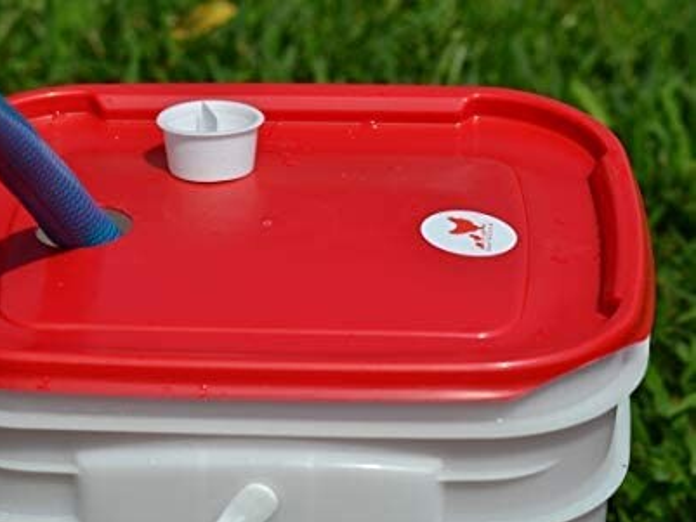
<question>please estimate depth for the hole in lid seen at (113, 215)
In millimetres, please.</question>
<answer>Approx. 990 mm.</answer>
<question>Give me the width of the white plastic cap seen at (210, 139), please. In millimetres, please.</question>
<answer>Approx. 37 mm.</answer>
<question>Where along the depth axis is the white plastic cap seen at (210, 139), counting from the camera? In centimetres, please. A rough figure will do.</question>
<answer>Approx. 100 cm.</answer>
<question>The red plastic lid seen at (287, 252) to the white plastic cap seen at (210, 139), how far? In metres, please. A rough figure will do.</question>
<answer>Approx. 0.07 m.</answer>
